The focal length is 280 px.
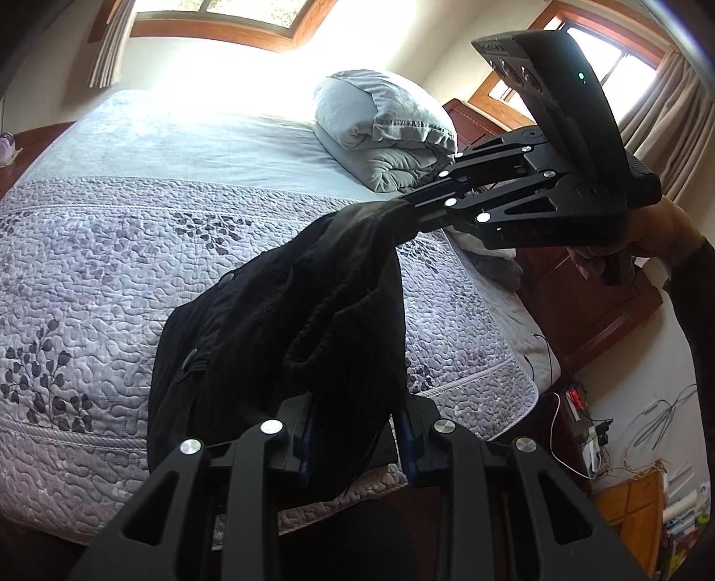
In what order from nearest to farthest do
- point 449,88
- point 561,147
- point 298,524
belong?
point 561,147
point 298,524
point 449,88

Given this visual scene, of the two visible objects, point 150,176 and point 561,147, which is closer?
point 561,147

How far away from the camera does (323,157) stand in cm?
103.2

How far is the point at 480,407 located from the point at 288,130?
1303mm

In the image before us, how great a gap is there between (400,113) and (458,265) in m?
0.615

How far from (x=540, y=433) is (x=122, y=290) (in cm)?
129.3

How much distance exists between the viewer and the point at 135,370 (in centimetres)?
26.8

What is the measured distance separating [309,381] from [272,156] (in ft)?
3.219

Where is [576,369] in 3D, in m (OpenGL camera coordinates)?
(0.986, -0.301, -0.914)

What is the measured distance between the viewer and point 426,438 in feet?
0.245

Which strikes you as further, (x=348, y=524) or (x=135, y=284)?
(x=135, y=284)

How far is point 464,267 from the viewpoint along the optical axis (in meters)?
0.957

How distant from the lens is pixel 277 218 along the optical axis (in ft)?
2.081

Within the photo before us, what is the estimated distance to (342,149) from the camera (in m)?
1.005

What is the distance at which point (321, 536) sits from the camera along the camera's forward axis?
273 mm

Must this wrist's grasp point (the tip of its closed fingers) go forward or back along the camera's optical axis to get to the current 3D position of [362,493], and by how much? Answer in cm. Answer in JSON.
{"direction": "forward", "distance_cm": 19.8}

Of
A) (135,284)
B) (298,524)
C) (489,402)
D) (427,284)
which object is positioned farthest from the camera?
(427,284)

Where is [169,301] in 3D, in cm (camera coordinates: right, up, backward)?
(-29.8, 0.2, -36.4)

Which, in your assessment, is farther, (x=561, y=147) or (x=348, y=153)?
(x=348, y=153)

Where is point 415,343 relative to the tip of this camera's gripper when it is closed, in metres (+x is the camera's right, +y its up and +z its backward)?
(0.123, -0.052, -0.432)

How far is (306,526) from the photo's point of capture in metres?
0.277

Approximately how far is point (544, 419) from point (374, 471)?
0.842 m

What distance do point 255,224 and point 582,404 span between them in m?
1.380

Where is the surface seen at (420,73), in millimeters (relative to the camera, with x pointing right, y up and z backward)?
(540, 1925, -1670)

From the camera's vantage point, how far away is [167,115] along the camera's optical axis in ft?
2.367

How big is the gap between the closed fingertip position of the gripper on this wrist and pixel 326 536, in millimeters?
325

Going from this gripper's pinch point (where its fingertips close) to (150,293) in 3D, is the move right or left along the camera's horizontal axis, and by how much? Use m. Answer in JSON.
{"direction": "left", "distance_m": 0.331}
